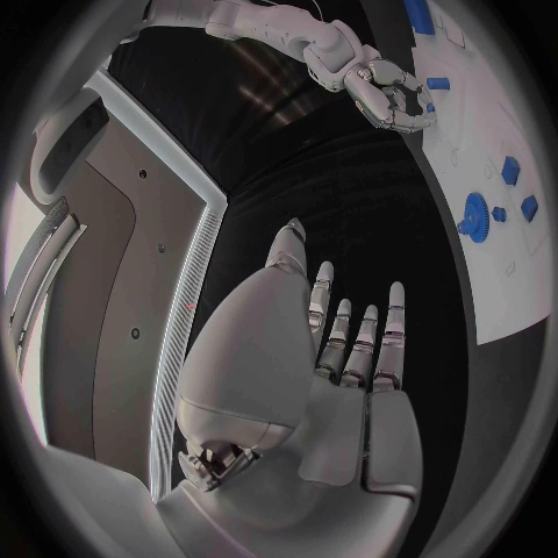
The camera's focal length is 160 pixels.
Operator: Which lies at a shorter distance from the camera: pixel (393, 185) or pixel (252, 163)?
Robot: Pixel (393, 185)
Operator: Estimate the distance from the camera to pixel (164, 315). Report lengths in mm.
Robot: 1123 mm
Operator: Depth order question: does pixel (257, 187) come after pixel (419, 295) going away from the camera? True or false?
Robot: True
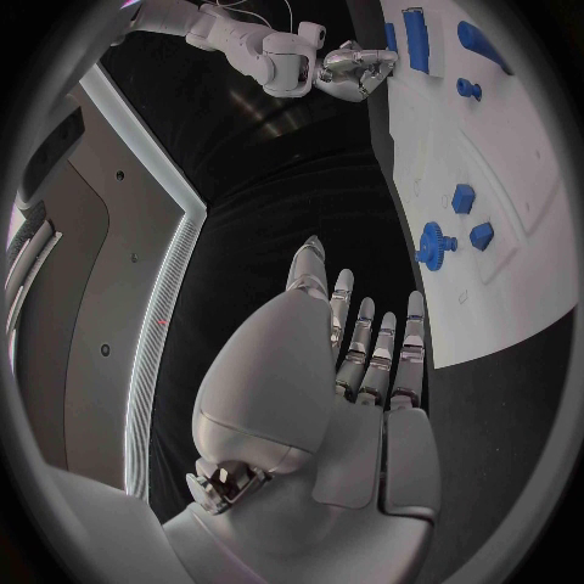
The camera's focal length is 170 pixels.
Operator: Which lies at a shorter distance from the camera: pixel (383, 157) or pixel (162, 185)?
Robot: Pixel (383, 157)
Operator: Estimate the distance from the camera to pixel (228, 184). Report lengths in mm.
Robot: 1375 mm
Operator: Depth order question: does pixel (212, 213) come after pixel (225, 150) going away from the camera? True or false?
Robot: True
